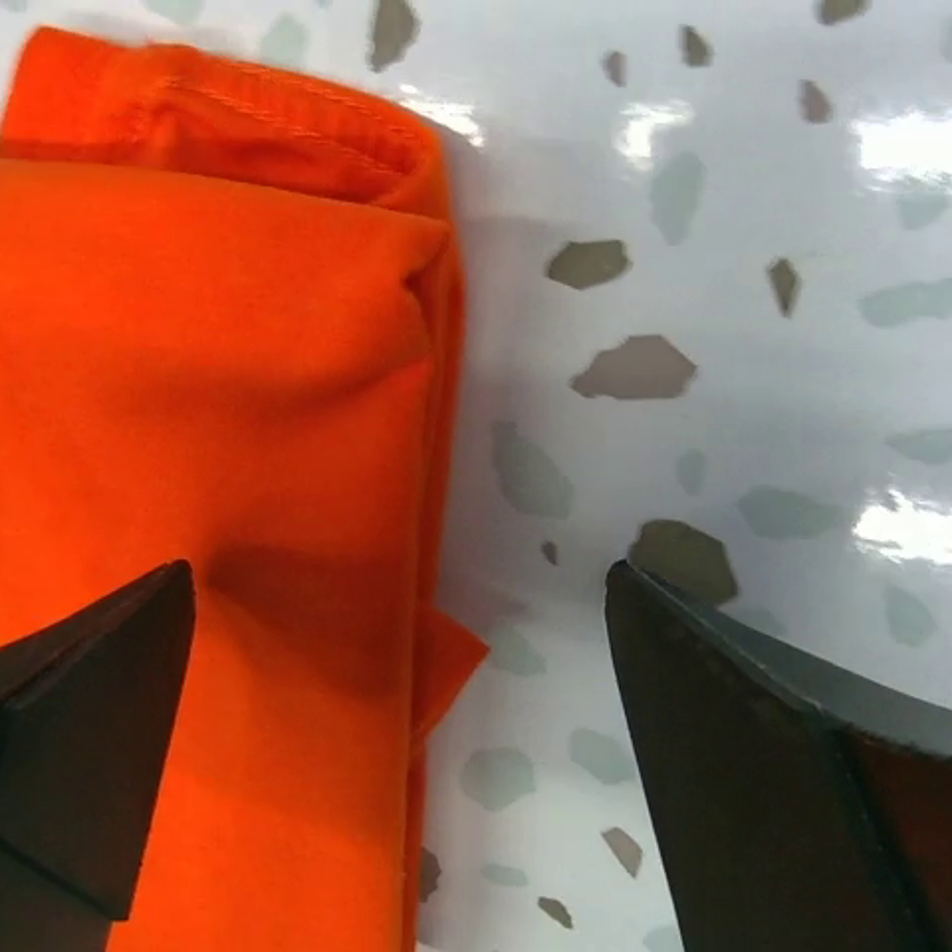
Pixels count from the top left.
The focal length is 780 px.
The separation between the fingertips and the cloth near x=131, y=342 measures 2.5 inches.
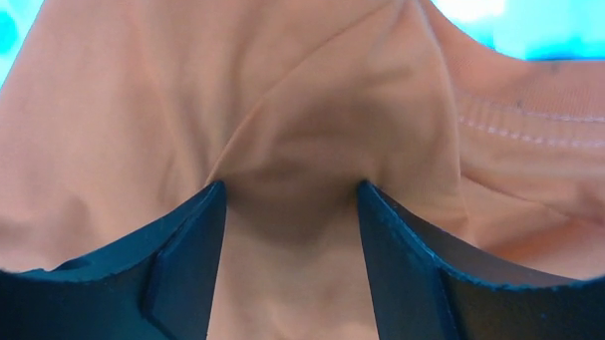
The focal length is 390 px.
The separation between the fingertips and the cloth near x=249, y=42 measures 2.2 inches.
